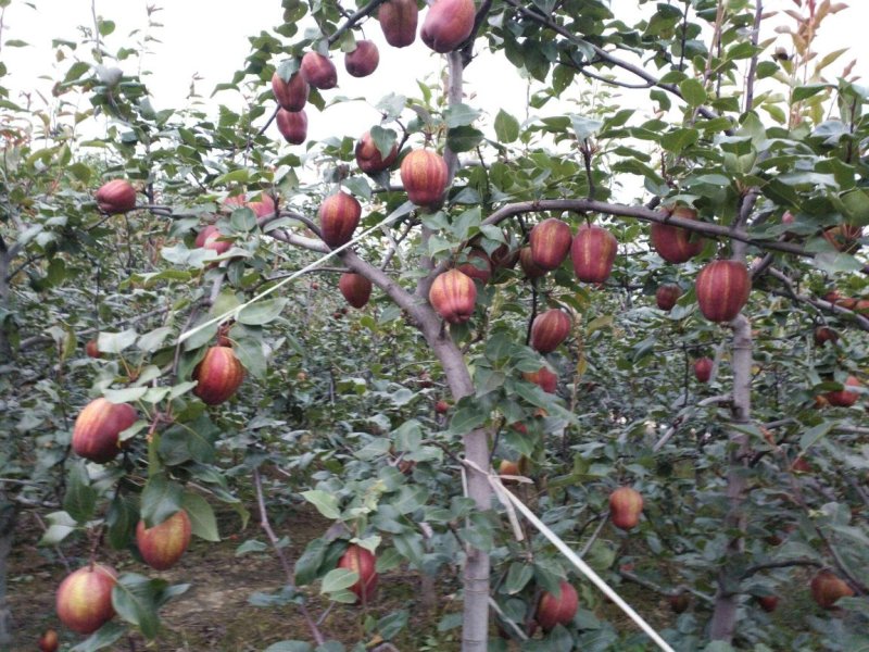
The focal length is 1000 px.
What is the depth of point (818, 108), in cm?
149.2
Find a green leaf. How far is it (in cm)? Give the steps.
Location: (79, 494)
Edge pixels: (77, 463), (82, 522)
Apparent size = √((82 − 77)² + (522 − 463)²) = 59 px
Real size ≈ 6.7 cm
Depth = focal length × real size ÷ apparent size = 1000 × 6.7 ÷ 59 = 113.6 cm
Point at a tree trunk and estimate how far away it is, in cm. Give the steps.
Location: (735, 490)
Edge pixels: (722, 640), (745, 317)
Apparent size = √((745 − 722)² + (640 − 317)²) = 324 px
Real size ≈ 61.4 cm
Depth = focal length × real size ÷ apparent size = 1000 × 61.4 ÷ 324 = 189.5 cm
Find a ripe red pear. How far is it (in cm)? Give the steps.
Location: (87, 598)
Edge pixels: (72, 629), (102, 565)
Apparent size = √((102 − 72)² + (629 − 565)²) = 71 px
Real size ≈ 8.7 cm
Depth = focal length × real size ÷ apparent size = 1000 × 8.7 ÷ 71 = 122.5 cm
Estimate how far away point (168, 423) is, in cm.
114.2
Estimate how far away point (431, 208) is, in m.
1.435
